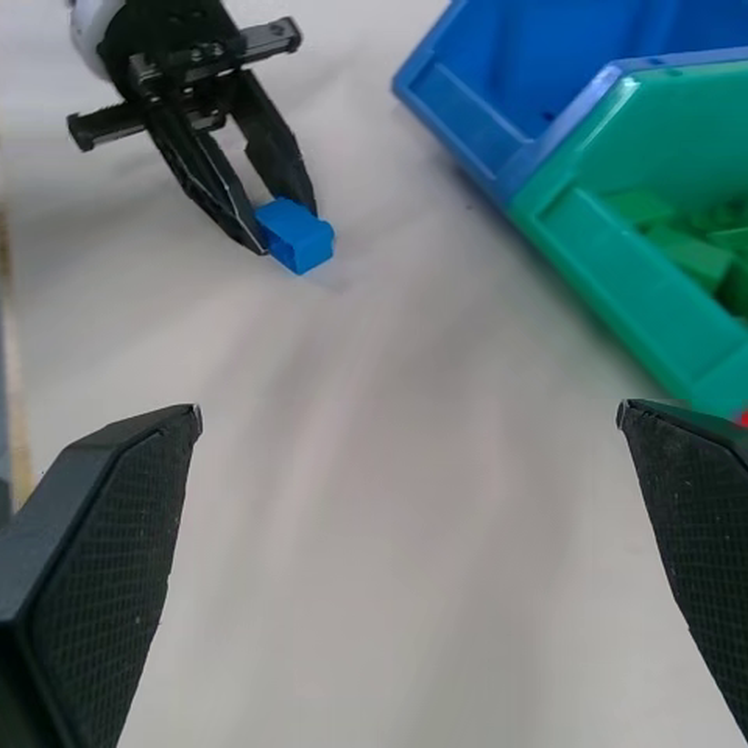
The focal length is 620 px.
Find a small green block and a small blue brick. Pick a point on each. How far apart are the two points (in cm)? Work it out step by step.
Small green block: at (698, 257), depth ~ 22.6 cm
Small blue brick: at (301, 240), depth ~ 25.4 cm
Gap across the image ~ 15.1 cm
Depth gap = 25.4 - 22.6 = 2.8 cm
Straight-line distance = sqrt(gap across the image**2 + depth gap**2) = sqrt(15.1**2 + 2.8**2) = 15.4 cm
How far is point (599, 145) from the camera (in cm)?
23.2
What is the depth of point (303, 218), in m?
0.264
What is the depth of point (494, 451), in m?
0.207
